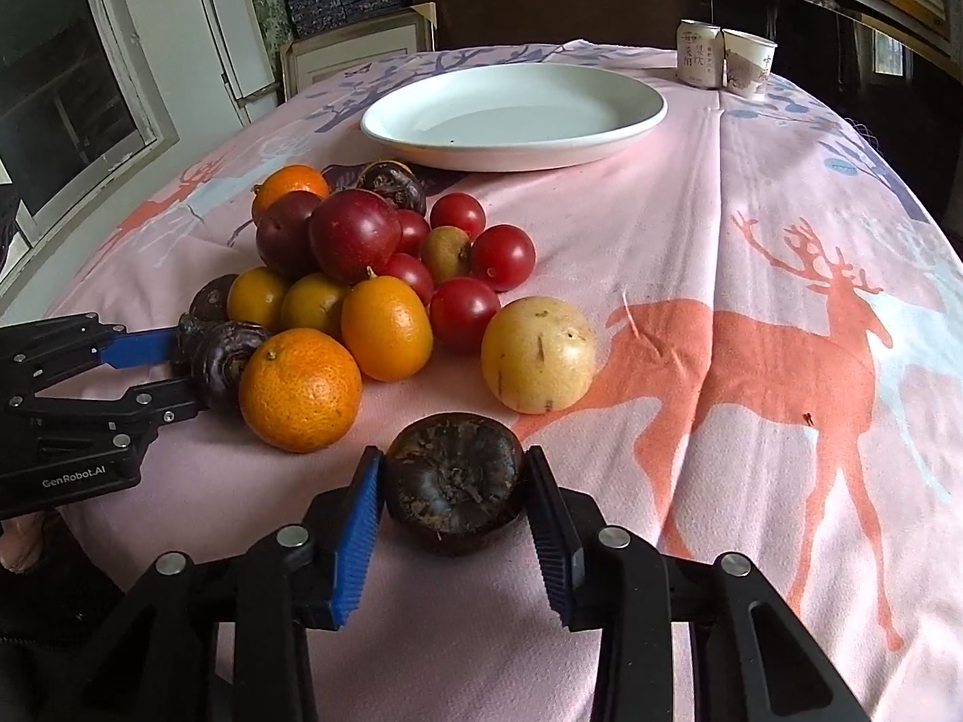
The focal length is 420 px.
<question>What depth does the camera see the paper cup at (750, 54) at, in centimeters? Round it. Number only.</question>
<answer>31</answer>
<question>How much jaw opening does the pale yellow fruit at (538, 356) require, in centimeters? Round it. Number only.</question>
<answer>4</answer>
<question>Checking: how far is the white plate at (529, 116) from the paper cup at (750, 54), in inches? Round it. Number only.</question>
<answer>12</answer>
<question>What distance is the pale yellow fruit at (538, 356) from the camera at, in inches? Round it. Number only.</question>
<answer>5</answer>
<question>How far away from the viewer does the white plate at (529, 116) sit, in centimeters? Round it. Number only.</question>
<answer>33</answer>
